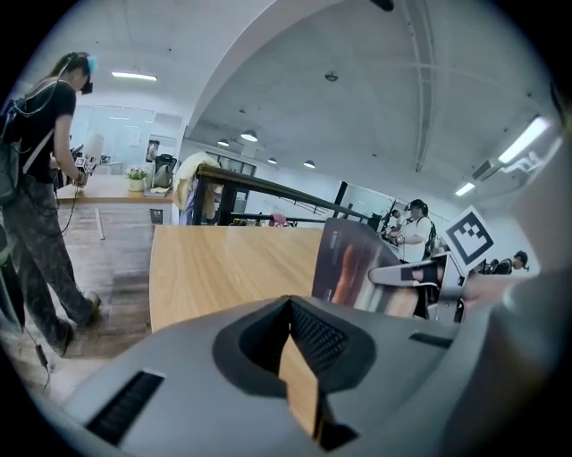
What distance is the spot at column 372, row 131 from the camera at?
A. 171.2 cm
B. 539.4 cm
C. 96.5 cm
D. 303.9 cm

D

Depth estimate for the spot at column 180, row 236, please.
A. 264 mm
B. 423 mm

B

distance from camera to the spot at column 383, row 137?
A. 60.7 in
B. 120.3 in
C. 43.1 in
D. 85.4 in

B

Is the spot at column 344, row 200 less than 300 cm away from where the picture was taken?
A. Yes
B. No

B

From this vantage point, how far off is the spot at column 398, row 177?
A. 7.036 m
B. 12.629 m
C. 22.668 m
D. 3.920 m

D

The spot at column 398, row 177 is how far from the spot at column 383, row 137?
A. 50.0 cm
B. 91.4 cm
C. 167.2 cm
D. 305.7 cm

C

